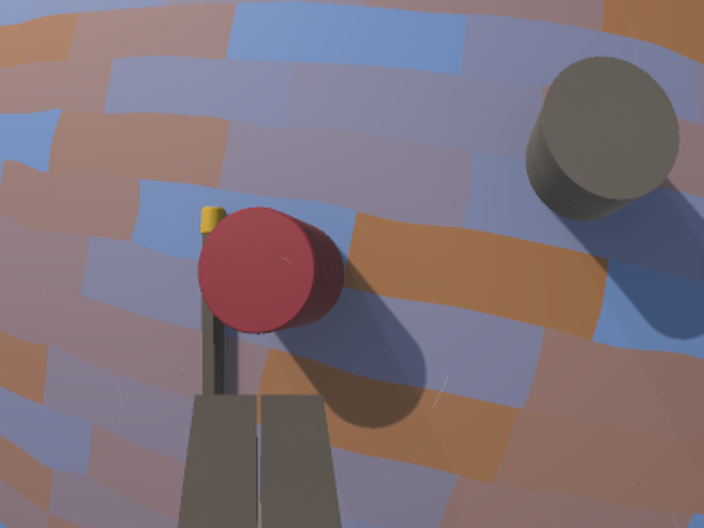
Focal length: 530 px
<question>Ranking the spot at (90, 212) and the spot at (631, 437) by distance from the camera, which comes out farther?</question>
<answer>It's the spot at (90, 212).</answer>
<question>What is the depth value of the spot at (649, 519) (centimetres)?</question>
<answer>17.4cm, roughly.</answer>
<question>Please determine how far apart the cylinder at (269, 271) and the spot at (631, 437) are. Report lengths in centimetres.</question>
<answer>Estimated: 14.8cm.</answer>
<question>Which is at less depth: the spot at (432, 226) or the cylinder at (269, 271)?</question>
<answer>Closer: the cylinder at (269, 271)</answer>
<question>Depth to the spot at (651, 274), please. Report lengths in centimetres.</question>
<answer>Looks like 18.0cm.</answer>
<question>Ranking the spot at (575, 468) and the spot at (321, 61) by distance from the camera, which comes out farther?</question>
<answer>The spot at (321, 61) is more distant.</answer>
<question>dist the spot at (575, 468) to the spot at (90, 212) (centimetres)?</question>
<answer>It comes to 23.9cm.</answer>
<question>I'd like to know the distance between the spot at (432, 226) and the spot at (649, 519). Report lengths in centimetres.</question>
<answer>The distance is about 14.7cm.</answer>
